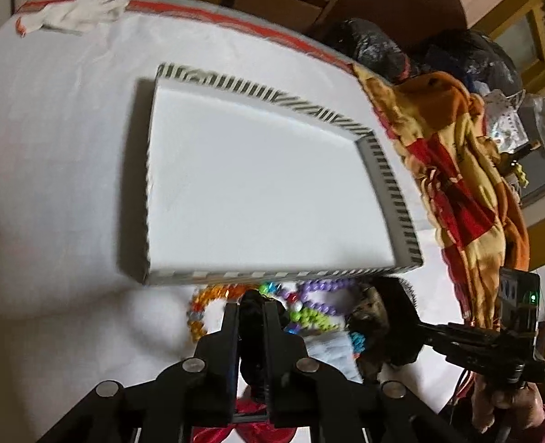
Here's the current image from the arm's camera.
Find out if the black scrunchie @ <252, 343> is farther than 9 in from the camera
Write 1 for yes and 0 for no. -> 0
camera-to-surface at <351, 36> minus camera-to-surface at <290, 282> in inches? -> Roughly 20.9 in farther from the camera.
How far is the surface at <37, 171> away from the black scrunchie @ <252, 343> in inches? -> 8.6 in
Compared with the surface at <442, 166>, is the striped tray @ <389, 189> closer to the camera? Write 1 for yes and 0 for no. -> 1
